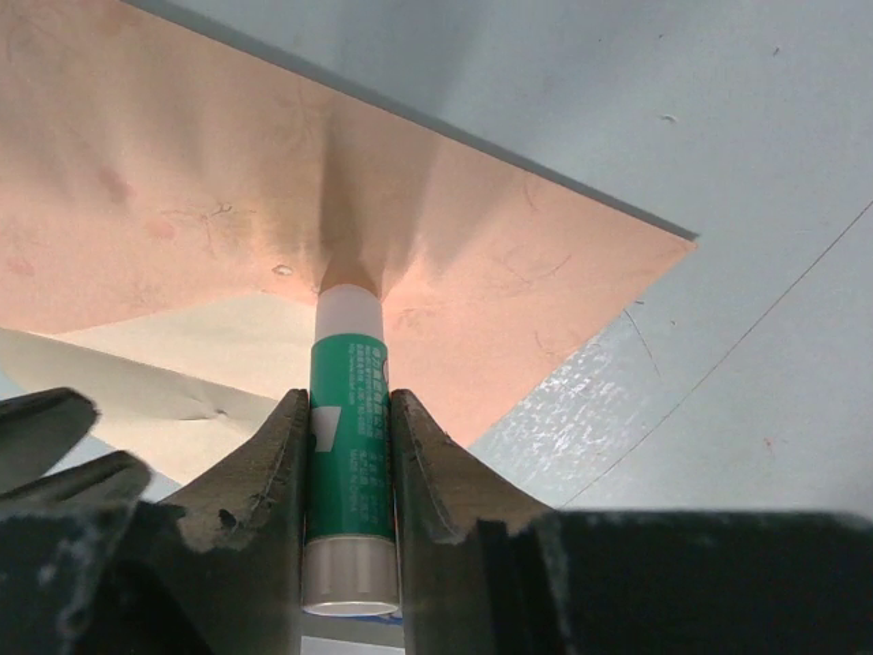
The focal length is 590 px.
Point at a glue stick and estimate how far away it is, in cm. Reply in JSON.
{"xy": [349, 535], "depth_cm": 11.9}
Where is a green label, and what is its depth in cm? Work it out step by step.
Position in the image: (349, 490)
Opposite edges: (346, 334), (349, 534)
Size in the image = √((349 − 346)² + (534 − 334)²) = 200 px
Physical size ≈ 4.6 cm
Depth = focal length × physical size ÷ size in the image = 590 × 4.6 ÷ 200 = 13.6 cm
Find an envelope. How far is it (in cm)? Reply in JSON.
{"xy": [197, 187], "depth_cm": 13.3}
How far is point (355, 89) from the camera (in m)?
0.113
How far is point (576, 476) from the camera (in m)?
0.224
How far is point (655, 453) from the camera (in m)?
0.207
